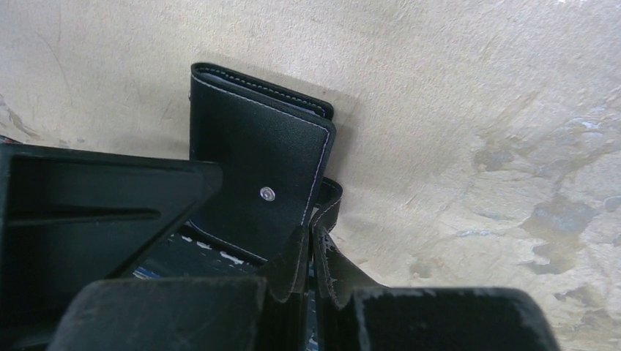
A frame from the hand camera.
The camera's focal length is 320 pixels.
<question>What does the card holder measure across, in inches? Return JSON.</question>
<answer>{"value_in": 2.9}</answer>
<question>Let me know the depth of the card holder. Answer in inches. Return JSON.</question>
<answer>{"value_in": 5.9}</answer>
